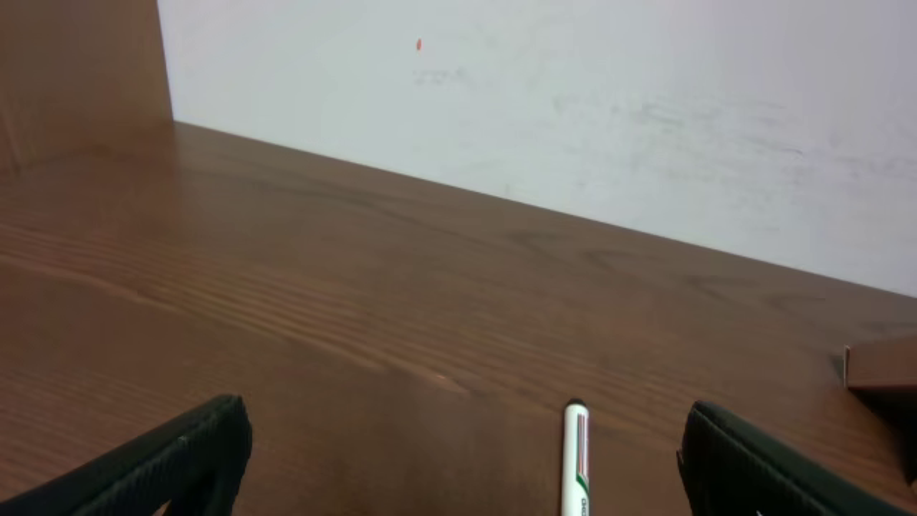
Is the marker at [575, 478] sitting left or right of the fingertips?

right

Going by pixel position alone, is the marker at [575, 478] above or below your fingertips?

below

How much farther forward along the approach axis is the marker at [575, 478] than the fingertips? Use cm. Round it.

11

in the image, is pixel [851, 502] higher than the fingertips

no

